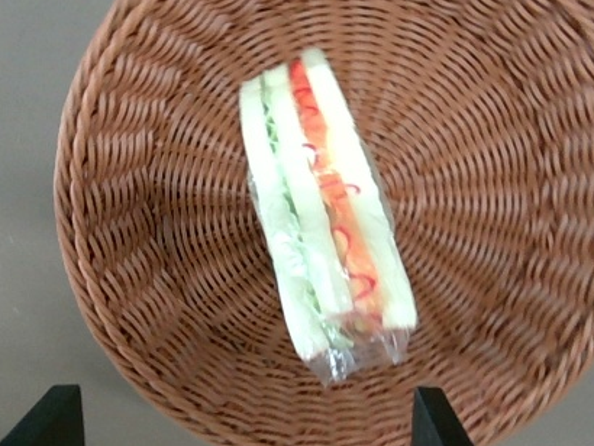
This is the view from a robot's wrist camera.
The camera sees pixel 90,0 at a depth of 30 centimetres.
Along the camera's viewing axis, pixel 315,191 is 23 centimetres out.
Straight-line distance, pixel 233,323 to pixel 575,36: 23 centimetres.
The distance from the camera to pixel 548,362 is 29 centimetres.
Seen from the camera, pixel 575,36 lies at a depth of 26 centimetres.
Pixel 325,435 is at a depth of 31 centimetres.
